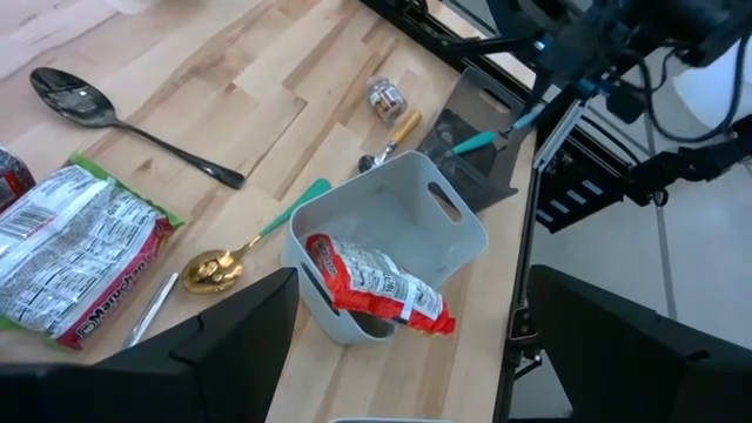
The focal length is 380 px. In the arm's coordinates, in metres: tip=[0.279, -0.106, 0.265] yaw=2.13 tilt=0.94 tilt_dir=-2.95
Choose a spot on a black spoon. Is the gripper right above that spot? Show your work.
Black spoon: at (66, 93)
Where the gripper would land: (247, 377)
Gap right in the image ≈ -0.203 m
Gap up in the image ≈ 0.227 m
Image right, in the arm's axes = (cos(yaw), sin(yaw)) = (cos(2.13), sin(2.13)) = (-0.531, 0.848)
Image up, in the arm's axes = (-sin(yaw), cos(yaw)) = (-0.848, -0.531)
Move = gap right × image right + gap up × image up = -0.203 × (-0.531, 0.848) + 0.227 × (-0.848, -0.531) = (-0.085, -0.293) m
New position = tip + move = (0.279, -0.106) + (-0.085, -0.293) = (0.194, -0.399) m
Length of the move = √((-0.085)² + (-0.293)²) = 0.305 m
Lined up (within 0.02 m)? 0.305 ≥ 0.02, so no
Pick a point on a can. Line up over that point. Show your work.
Can: at (17, 180)
Where the gripper would land: (247, 377)
Gap right in the image ≈ -0.201 m
Gap up in the image ≈ 0.129 m
Image right, in the arm's axes = (cos(yaw), sin(yaw)) = (cos(2.13), sin(2.13)) = (-0.531, 0.848)
Image up, in the arm's axes = (-sin(yaw), cos(yaw)) = (-0.848, -0.531)
Move = gap right × image right + gap up × image up = -0.201 × (-0.531, 0.848) + 0.129 × (-0.848, -0.531) = (-0.003, -0.239) m
New position = tip + move = (0.279, -0.106) + (-0.003, -0.239) = (0.276, -0.345) m
Length of the move = √((-0.003)² + (-0.239)²) = 0.239 m
Already lined up (within 0.02 m)? 0.239 ≥ 0.02, so no
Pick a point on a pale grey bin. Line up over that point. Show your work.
Pale grey bin: at (380, 212)
Where the gripper would land: (247, 377)
Gap right in the image ≈ 0.125 m
Gap up in the image ≈ 0.194 m
Image right, in the arm's axes = (cos(yaw), sin(yaw)) = (cos(2.13), sin(2.13)) = (-0.531, 0.848)
Image up, in the arm's axes = (-sin(yaw), cos(yaw)) = (-0.848, -0.531)
Move = gap right × image right + gap up × image up = 0.125 × (-0.531, 0.848) + 0.194 × (-0.848, -0.531) = (-0.231, 0.003) m
New position = tip + move = (0.279, -0.106) + (-0.231, 0.003) = (0.048, -0.103) m
Length of the move = √((-0.231)² + 0.003²) = 0.231 m
Already lined up (within 0.02 m)? 0.231 ≥ 0.02, so no
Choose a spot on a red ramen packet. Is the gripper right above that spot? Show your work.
Red ramen packet: at (371, 287)
Where the gripper would land: (247, 377)
Gap right in the image ≈ 0.068 m
Gap up in the image ≈ 0.060 m
Image right, in the arm's axes = (cos(yaw), sin(yaw)) = (cos(2.13), sin(2.13)) = (-0.531, 0.848)
Image up, in the arm's axes = (-sin(yaw), cos(yaw)) = (-0.848, -0.531)
Move = gap right × image right + gap up × image up = 0.068 × (-0.531, 0.848) + 0.060 × (-0.848, -0.531) = (-0.087, 0.026) m
New position = tip + move = (0.279, -0.106) + (-0.087, 0.026) = (0.192, -0.080) m
Length of the move = √((-0.087)² + 0.026²) = 0.091 m
Lined up (within 0.02 m)? 0.091 ≥ 0.02, so no
